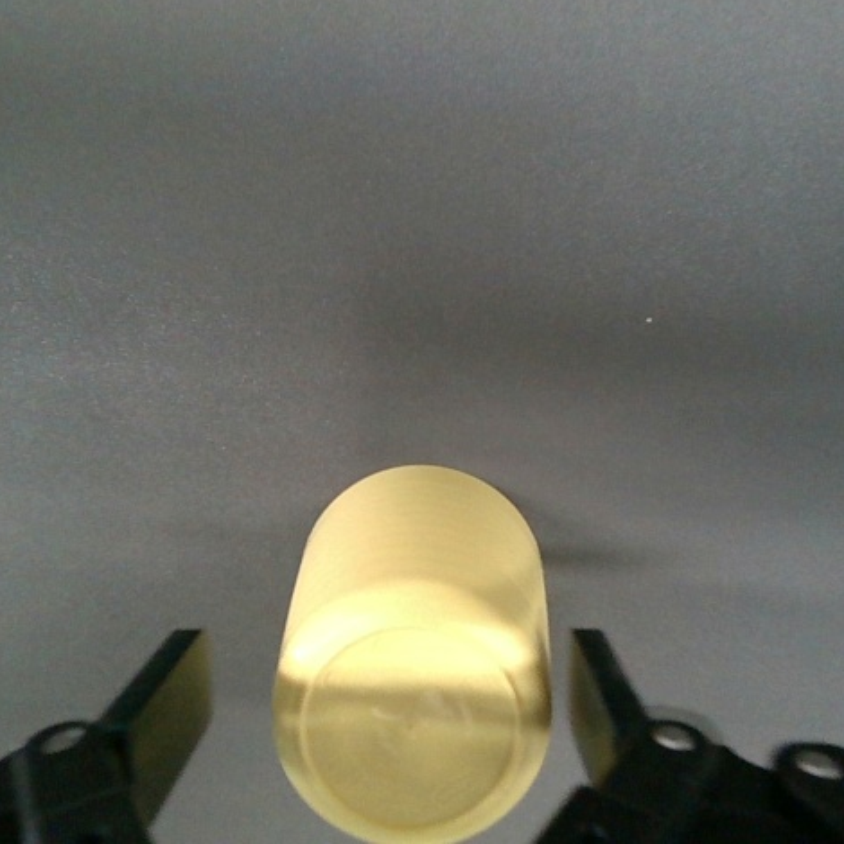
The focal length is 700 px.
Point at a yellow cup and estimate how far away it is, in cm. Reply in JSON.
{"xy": [412, 681], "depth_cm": 13.1}
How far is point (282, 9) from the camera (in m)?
0.201
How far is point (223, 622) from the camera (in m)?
0.222
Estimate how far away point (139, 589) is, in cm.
22.1
